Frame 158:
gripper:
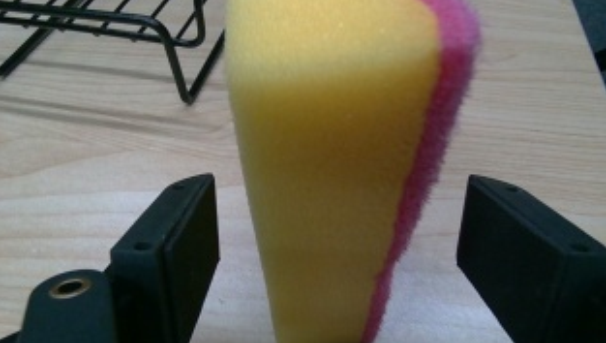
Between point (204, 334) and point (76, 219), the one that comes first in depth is point (204, 334).
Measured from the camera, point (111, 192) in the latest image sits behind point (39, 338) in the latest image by 0.118 metres.
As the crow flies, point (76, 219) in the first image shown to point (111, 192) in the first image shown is 0.017 metres.
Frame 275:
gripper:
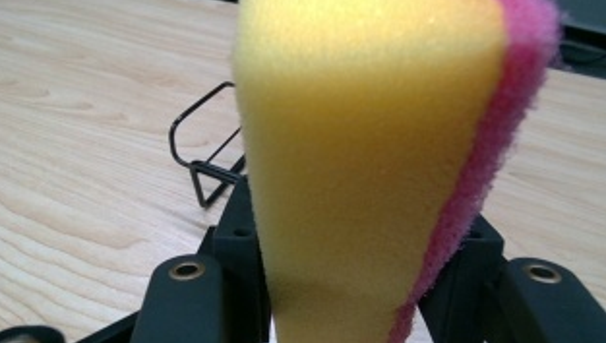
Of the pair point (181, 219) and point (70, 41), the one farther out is point (70, 41).
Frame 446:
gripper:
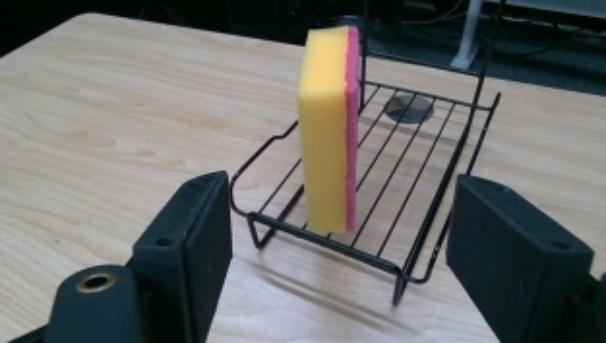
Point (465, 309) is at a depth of 0.266 metres.
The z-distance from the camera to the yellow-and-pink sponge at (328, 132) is 0.218 metres.
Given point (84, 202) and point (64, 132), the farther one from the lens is point (64, 132).
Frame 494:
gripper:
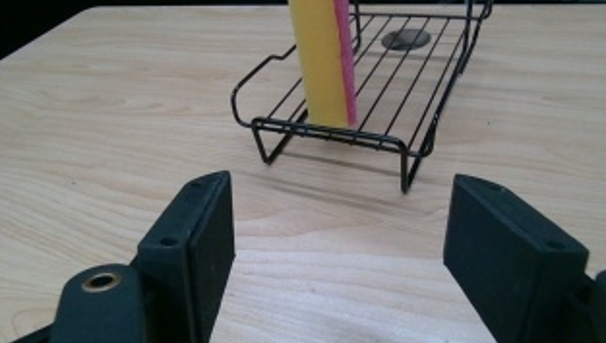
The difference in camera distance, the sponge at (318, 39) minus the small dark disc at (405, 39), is -0.193 metres.
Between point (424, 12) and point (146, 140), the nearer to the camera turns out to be point (146, 140).
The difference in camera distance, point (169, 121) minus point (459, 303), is 0.184 metres.
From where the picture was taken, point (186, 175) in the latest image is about 0.331 metres away.
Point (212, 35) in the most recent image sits 0.530 metres from the camera.
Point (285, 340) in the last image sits 0.216 metres from the camera.
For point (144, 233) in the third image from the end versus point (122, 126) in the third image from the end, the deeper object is point (122, 126) in the third image from the end.
